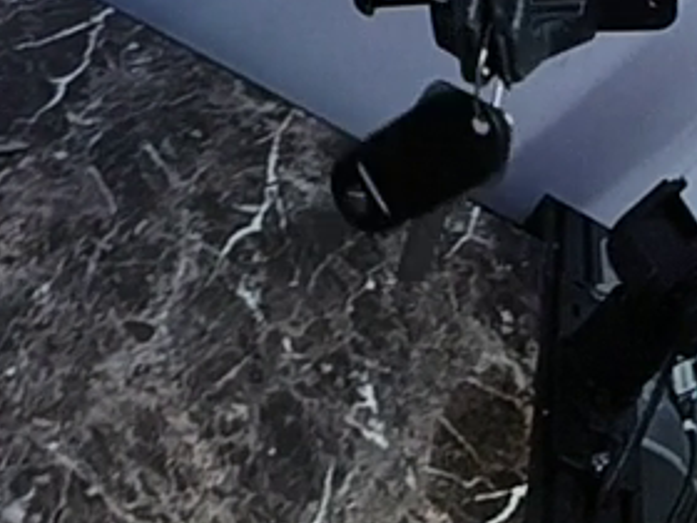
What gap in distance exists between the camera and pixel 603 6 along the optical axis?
226 millimetres

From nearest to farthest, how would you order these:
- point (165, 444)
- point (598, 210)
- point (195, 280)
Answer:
point (165, 444) < point (195, 280) < point (598, 210)

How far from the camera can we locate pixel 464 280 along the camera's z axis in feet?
2.013

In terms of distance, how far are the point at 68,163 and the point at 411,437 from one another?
26.6 centimetres

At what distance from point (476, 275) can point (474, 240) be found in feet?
0.143

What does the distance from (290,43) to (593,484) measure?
0.446 meters

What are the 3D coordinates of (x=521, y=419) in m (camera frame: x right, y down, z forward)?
(0.109, 0.102, 0.532)

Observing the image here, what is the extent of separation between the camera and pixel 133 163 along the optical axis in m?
0.539

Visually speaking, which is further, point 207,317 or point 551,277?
point 551,277

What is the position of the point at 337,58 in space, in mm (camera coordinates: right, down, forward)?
(-10, -175, 727)

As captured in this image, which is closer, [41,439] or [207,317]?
[41,439]

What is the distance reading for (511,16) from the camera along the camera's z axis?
164 mm

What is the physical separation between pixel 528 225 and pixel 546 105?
0.110 meters

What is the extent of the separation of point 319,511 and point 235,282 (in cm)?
15.3

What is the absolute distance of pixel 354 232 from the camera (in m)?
0.594

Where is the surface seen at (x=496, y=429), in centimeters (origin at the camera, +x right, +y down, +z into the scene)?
(9.0, 10.4, 51.5)

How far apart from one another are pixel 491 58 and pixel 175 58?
0.523 metres

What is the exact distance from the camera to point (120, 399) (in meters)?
0.411

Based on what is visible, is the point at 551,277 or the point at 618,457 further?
the point at 551,277

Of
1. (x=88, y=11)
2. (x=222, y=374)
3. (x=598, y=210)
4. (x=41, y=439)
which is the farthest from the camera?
(x=598, y=210)

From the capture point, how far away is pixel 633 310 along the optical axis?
1.705 ft

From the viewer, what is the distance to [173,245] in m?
0.504

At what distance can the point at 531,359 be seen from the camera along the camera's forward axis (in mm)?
580
